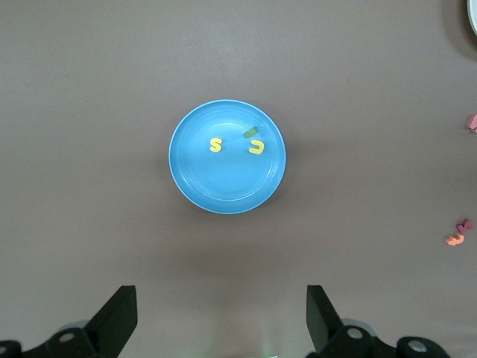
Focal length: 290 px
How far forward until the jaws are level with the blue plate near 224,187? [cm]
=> around 35.8 cm
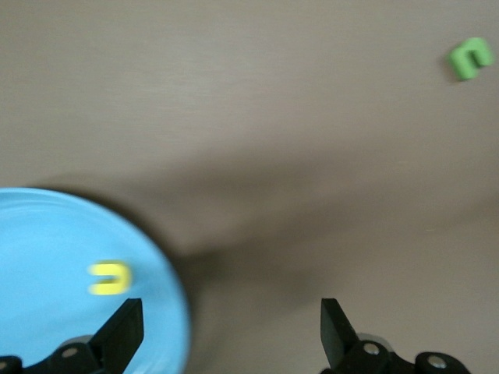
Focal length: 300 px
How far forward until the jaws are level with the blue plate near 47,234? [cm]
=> around 4.1 cm
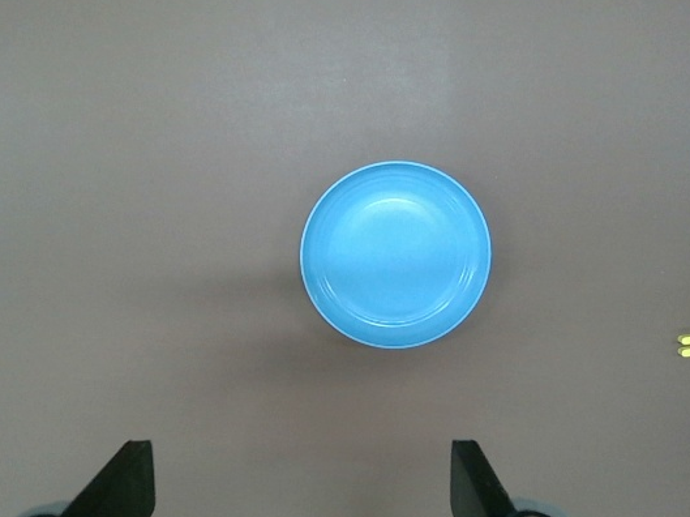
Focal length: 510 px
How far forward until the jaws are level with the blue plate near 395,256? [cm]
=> around 38.1 cm
